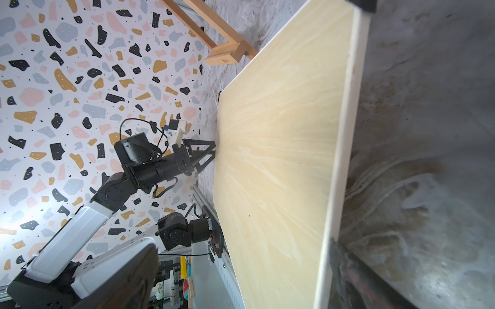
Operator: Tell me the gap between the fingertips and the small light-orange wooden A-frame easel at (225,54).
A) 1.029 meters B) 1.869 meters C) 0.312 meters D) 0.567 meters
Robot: C)
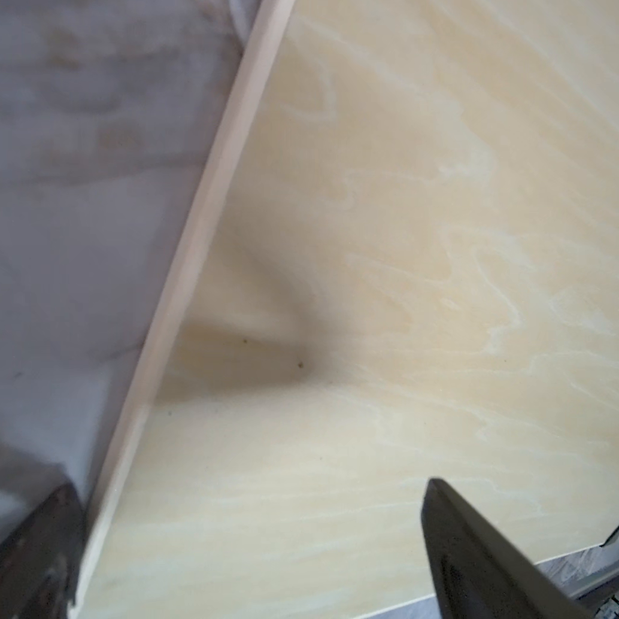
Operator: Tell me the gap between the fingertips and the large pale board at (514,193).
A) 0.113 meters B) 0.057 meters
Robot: A)
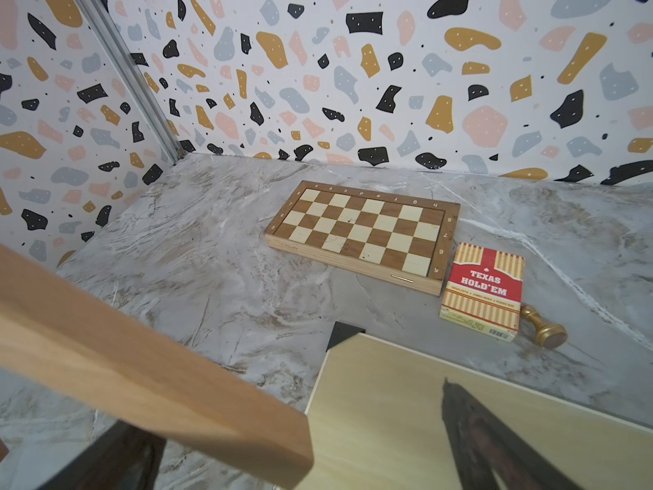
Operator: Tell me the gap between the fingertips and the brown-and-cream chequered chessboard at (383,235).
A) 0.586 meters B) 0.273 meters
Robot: B)
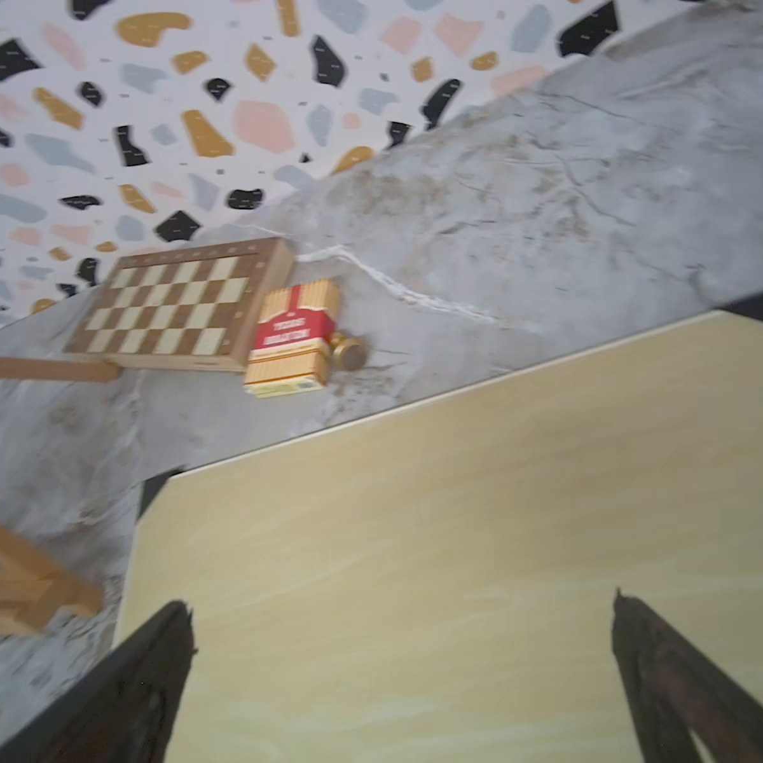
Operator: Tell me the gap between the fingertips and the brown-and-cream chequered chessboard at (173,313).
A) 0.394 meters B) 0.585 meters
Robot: A)
